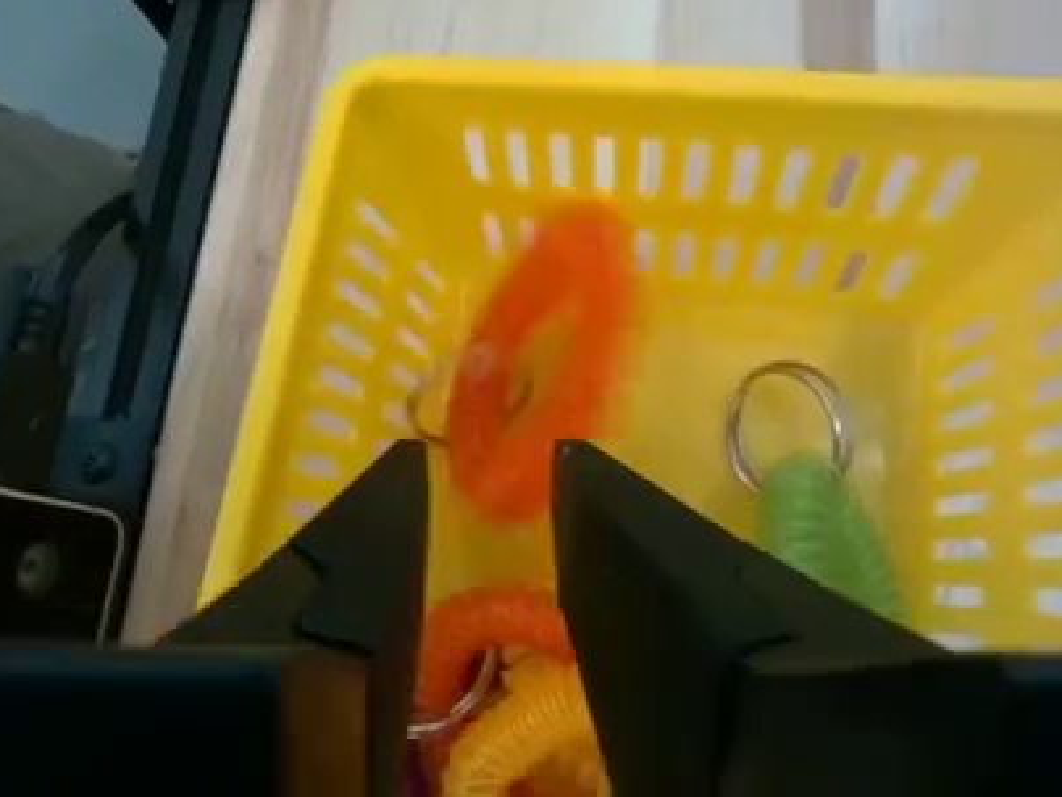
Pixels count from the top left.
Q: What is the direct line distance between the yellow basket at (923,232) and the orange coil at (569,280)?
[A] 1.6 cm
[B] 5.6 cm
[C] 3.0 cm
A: B
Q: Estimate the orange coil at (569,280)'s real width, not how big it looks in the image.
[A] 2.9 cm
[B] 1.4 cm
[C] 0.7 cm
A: A
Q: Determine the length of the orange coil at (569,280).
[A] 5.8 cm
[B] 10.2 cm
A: A
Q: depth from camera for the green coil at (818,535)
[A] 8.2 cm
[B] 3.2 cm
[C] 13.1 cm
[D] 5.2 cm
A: C
